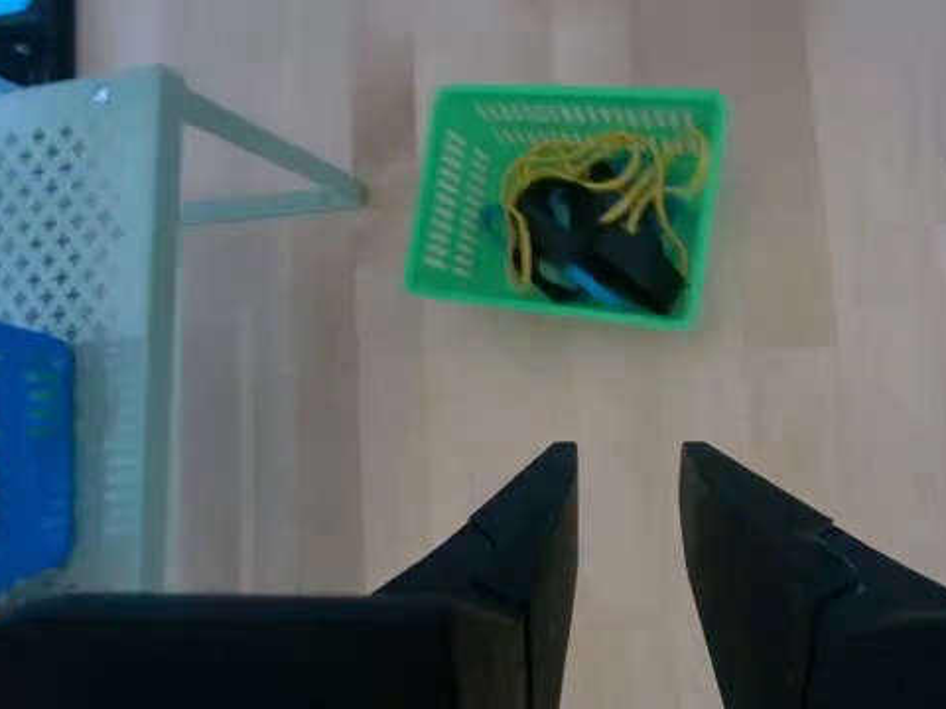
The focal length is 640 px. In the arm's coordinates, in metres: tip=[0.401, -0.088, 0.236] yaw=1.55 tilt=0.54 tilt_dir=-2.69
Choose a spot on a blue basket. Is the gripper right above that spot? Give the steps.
Blue basket: at (2, 367)
Going straight down, the gripper lands at: (709, 453)
Offset right in the picture ≈ -0.242 m
Offset up in the picture ≈ 0.032 m
Picture right, in the arm's axes = (cos(yaw), sin(yaw)) = (cos(1.55), sin(1.55)) = (0.021, 1.000)
Picture up, in the arm's axes = (-sin(yaw), cos(yaw)) = (-1.000, 0.021)
Move = offset right · picture right + offset up · picture up = -0.242 · (0.021, 1.000) + 0.032 · (-1.000, 0.021) = (-0.037, -0.241) m
New position = tip + move = (0.401, -0.088) + (-0.037, -0.241) = (0.364, -0.329) m
Length of the move = √((-0.037)² + (-0.241)²) = 0.244 m
Lined up (within 0.02 m)? 0.244 ≥ 0.02, so no
